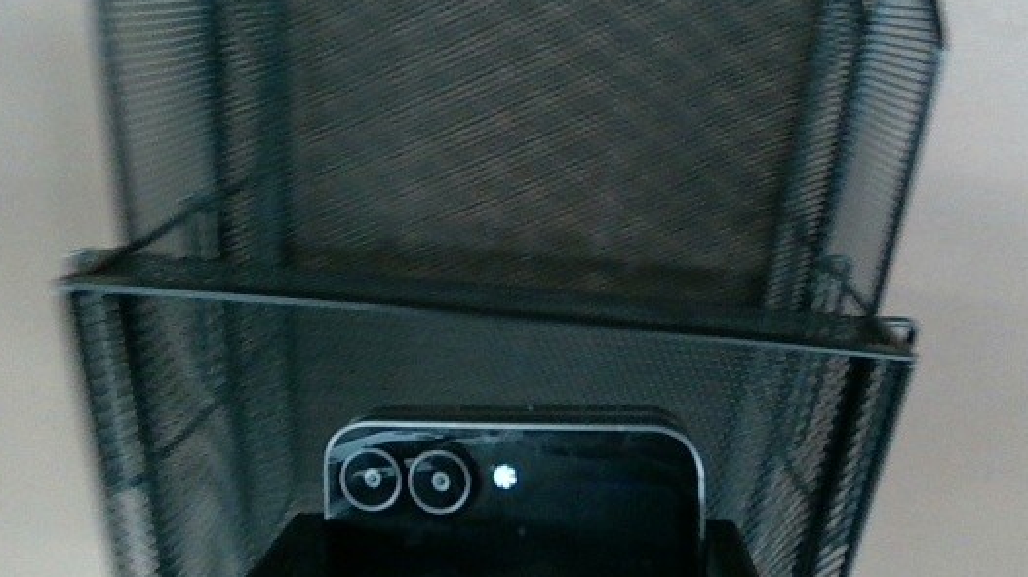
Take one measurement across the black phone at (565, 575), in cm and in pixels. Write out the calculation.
Actual size: about 7.0 cm
Edge pixels: (328, 575), (701, 575)
Apparent size = 701 - 328 = 373 px
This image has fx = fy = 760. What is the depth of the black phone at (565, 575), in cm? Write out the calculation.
Depth = focal length * actual size / apparent size = 760 * 7.0 / 373 = 14.3 cm
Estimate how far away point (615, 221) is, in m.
0.365
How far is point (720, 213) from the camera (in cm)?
36.3
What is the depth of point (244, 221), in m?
0.327
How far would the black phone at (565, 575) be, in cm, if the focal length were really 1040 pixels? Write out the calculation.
Depth = focal length * actual size / apparent size = 1040 * 7.0 / 373 = 19.5 cm
